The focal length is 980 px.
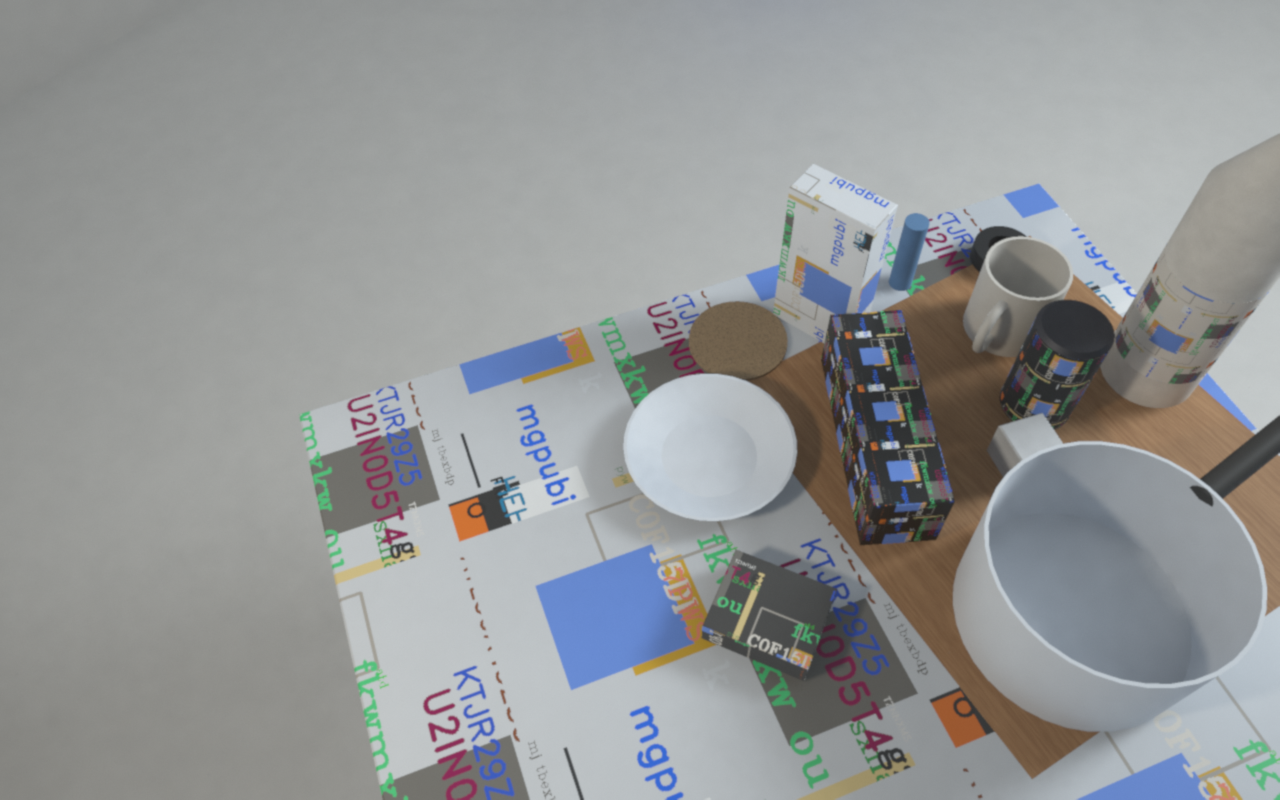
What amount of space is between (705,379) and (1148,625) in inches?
17.09

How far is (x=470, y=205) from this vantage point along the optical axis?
2.132 m

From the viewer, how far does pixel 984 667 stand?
0.790 m

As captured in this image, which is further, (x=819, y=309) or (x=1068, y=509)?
(x=819, y=309)

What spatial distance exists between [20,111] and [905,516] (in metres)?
2.431

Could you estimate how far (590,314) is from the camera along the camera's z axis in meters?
1.949

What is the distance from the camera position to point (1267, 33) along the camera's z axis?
93.96 inches

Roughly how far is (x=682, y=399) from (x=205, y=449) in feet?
3.929

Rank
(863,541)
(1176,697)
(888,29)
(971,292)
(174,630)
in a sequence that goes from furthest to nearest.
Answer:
1. (888,29)
2. (174,630)
3. (971,292)
4. (863,541)
5. (1176,697)

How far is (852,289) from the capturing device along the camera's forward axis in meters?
0.908

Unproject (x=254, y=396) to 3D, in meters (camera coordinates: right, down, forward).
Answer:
(-0.731, -0.007, 1.860)

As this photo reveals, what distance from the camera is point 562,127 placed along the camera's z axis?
226.7cm

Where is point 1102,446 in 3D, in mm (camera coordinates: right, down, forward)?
(370, 37, 785)

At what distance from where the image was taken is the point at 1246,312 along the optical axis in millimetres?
824

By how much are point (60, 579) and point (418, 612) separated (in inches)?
44.85

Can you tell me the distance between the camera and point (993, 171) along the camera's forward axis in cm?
214.4

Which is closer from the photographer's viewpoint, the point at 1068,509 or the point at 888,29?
the point at 1068,509
